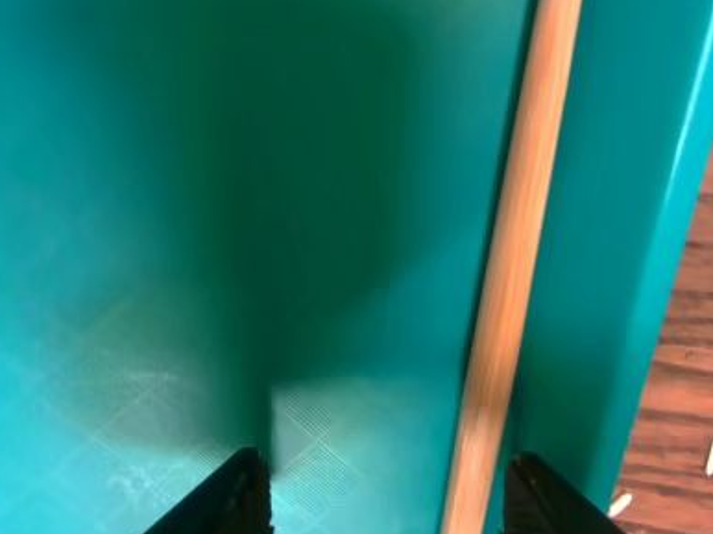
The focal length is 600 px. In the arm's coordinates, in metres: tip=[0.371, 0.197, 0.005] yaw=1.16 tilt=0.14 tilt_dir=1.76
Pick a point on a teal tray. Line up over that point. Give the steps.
Teal tray: pixel (154, 135)
Spot straight below the gripper: (378, 456)
Error right in the image ≈ -0.032 m
Error up in the image ≈ 0.054 m
Image right, in the arm's axes = (cos(yaw), sin(yaw)) = (cos(1.16), sin(1.16)) = (0.399, 0.917)
Image up, in the arm's axes = (-sin(yaw), cos(yaw)) = (-0.917, 0.399)
Move = error right · image right + error up · image up = -0.032 · (0.399, 0.917) + 0.054 · (-0.917, 0.399) = (-0.062, -0.008) m
Goal = tip + move = (0.371, 0.197) + (-0.062, -0.008) = (0.309, 0.189) m
Distance to move = √((-0.062)² + (-0.008)²) = 0.063 m
Lined up before moving (within 0.02 m)? 0.063 ≥ 0.02, so no
